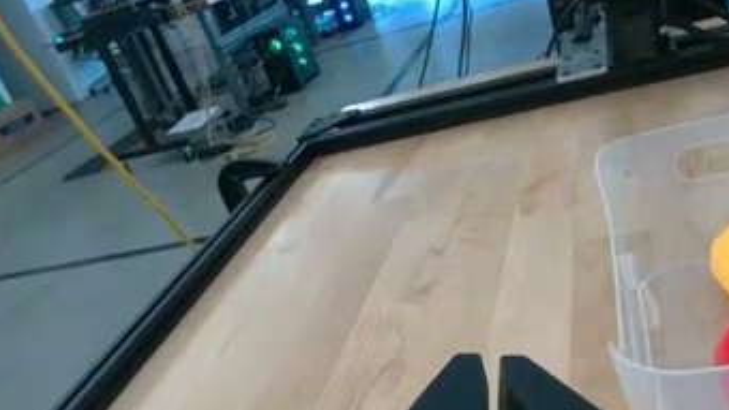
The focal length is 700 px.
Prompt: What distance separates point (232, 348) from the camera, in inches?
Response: 18.2 in

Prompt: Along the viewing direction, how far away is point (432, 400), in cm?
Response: 8.6 cm

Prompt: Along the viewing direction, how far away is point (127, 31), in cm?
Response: 383.8 cm

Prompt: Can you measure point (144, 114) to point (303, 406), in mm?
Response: 3844 mm

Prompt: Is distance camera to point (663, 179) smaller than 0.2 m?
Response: no

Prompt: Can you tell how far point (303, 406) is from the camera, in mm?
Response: 378 mm

